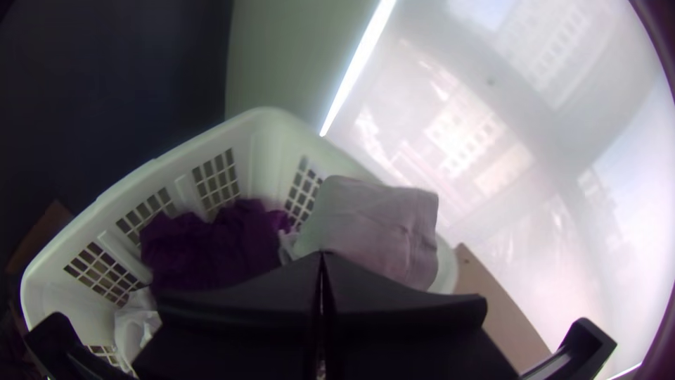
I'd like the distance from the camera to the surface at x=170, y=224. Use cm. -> 32.9 cm.
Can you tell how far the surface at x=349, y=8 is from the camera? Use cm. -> 45.0 cm.
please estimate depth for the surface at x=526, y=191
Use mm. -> 413 mm.
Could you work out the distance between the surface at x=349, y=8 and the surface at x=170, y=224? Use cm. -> 58.8 cm.
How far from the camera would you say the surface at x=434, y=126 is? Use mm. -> 496 mm.
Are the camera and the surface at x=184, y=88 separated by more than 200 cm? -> No.
